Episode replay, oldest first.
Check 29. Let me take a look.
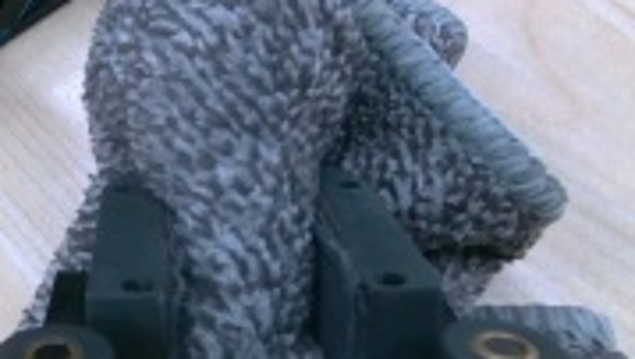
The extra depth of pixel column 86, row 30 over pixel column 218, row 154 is 7.1 cm.
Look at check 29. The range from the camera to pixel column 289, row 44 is 9.0 cm.
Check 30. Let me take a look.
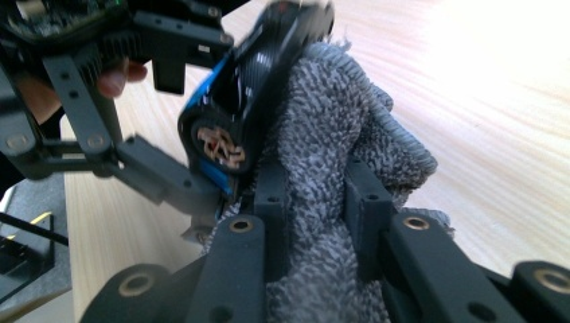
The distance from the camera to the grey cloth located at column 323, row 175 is 8.3 cm.
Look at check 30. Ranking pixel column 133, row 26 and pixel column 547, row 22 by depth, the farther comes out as pixel column 547, row 22.
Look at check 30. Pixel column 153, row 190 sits 10.9 cm from the camera.
